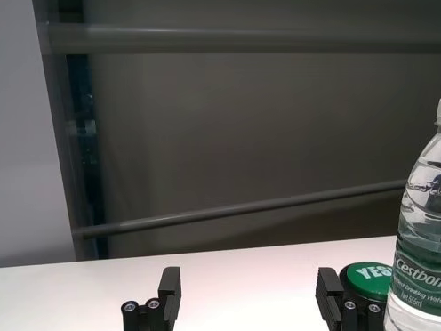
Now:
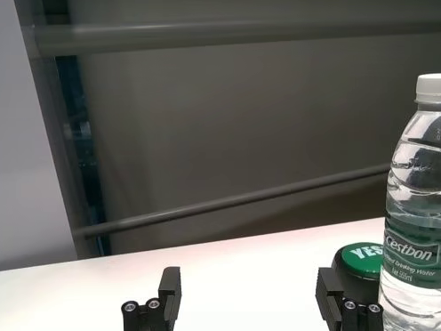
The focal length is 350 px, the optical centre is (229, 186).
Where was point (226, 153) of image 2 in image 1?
[230, 161]
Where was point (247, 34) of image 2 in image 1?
[260, 43]
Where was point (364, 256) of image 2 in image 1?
[369, 277]
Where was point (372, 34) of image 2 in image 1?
[383, 51]
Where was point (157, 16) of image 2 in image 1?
[171, 20]
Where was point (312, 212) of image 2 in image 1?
[312, 225]
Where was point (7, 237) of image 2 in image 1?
[5, 233]
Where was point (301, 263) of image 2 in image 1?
[303, 276]
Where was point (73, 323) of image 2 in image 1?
[68, 327]
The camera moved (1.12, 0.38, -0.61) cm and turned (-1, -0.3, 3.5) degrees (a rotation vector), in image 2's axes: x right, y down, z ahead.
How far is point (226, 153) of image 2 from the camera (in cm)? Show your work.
Same point in image 1: (230, 161)
Lens distortion: small
With the camera's turn undone = (230, 161) rotated by (1, 0.3, -3.5) degrees = (230, 155)
Shift in x = 230 - 226 = 4 px, too small to triangulate
Estimated depth ≈ 86.4 cm
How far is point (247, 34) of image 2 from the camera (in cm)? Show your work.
Same point in image 1: (260, 43)
Lens distortion: small
With the camera's turn undone = (260, 43) rotated by (1, 0.3, -3.5) degrees = (253, 34)
Shift in x = 253 - 247 = 6 px, too small to triangulate
Estimated depth ≈ 72.6 cm
